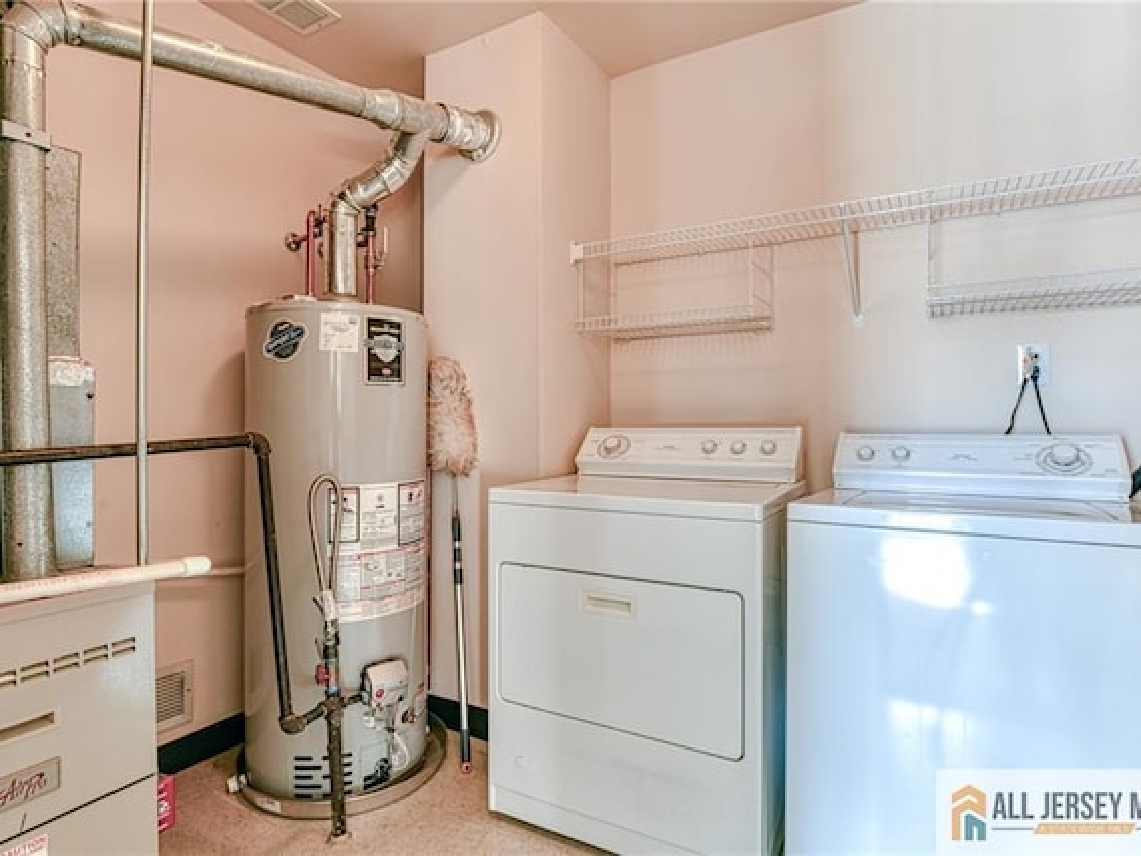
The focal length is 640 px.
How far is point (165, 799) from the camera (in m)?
1.654
